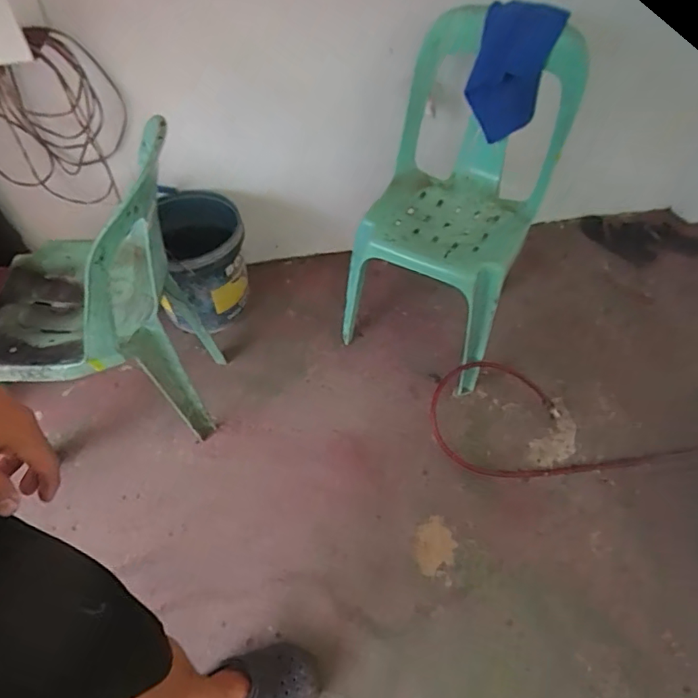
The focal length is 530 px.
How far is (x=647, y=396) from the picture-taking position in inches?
59.54

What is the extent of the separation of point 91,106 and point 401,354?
1062 mm

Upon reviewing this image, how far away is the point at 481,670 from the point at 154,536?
78.2cm

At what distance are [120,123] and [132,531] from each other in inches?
42.74

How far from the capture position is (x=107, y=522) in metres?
1.28

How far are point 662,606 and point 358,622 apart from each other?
0.68m

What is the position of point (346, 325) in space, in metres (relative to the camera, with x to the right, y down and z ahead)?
(-0.008, -0.072, 1.598)

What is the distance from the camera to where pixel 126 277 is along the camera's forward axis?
1264 millimetres

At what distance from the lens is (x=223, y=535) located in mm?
1267

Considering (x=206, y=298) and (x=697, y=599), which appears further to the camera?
(x=206, y=298)

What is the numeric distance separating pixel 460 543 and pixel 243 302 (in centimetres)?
92.0

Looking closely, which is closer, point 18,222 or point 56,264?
point 56,264

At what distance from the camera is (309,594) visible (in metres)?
1.16

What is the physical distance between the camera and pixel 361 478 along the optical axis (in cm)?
133.8

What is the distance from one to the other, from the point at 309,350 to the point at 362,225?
46.5cm

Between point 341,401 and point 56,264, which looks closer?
point 56,264

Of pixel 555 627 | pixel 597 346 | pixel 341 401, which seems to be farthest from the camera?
pixel 597 346

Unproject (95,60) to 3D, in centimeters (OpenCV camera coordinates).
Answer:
(-64.9, -73.6, 132.7)

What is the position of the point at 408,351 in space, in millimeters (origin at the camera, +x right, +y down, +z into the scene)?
(175, 7, 1558)

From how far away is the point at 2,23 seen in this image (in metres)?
1.10

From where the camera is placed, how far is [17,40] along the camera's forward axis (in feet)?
3.72

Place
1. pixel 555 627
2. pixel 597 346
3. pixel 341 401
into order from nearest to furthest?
pixel 555 627, pixel 341 401, pixel 597 346

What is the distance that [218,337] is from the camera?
1625 mm
